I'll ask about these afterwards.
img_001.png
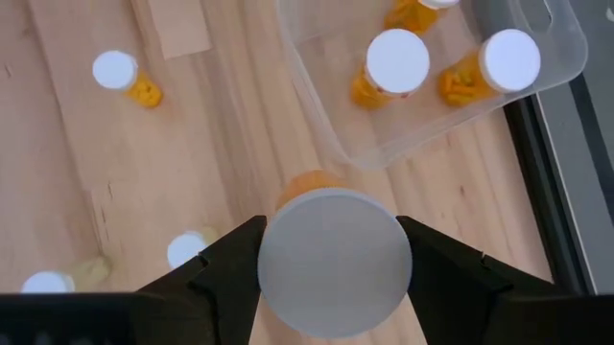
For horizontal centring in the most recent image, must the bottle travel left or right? left
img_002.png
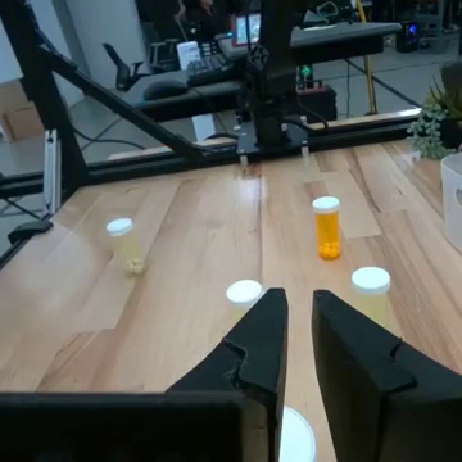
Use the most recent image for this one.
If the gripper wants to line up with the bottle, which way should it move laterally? left
